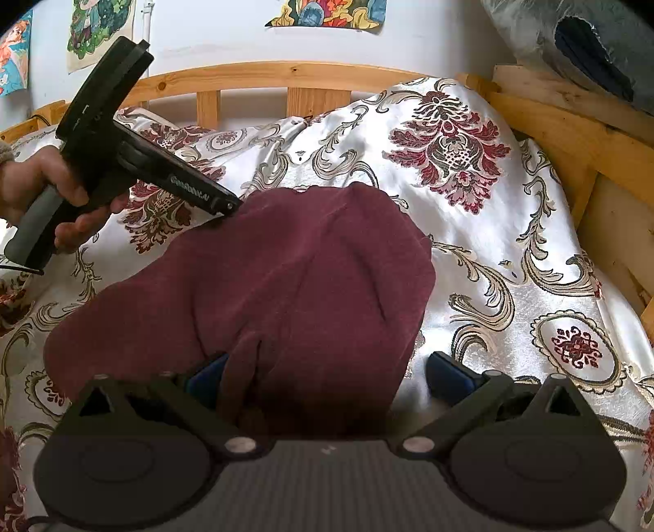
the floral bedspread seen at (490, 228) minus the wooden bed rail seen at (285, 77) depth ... -7.5 inches.
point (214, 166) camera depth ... 14.7 inches.
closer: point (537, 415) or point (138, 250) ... Point (537, 415).
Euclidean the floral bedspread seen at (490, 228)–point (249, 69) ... 19.9 inches.
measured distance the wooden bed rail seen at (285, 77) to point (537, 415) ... 23.6 inches.
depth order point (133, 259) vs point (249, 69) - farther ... Point (249, 69).
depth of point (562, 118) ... 9.7 inches.
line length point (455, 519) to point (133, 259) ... 14.4 inches.
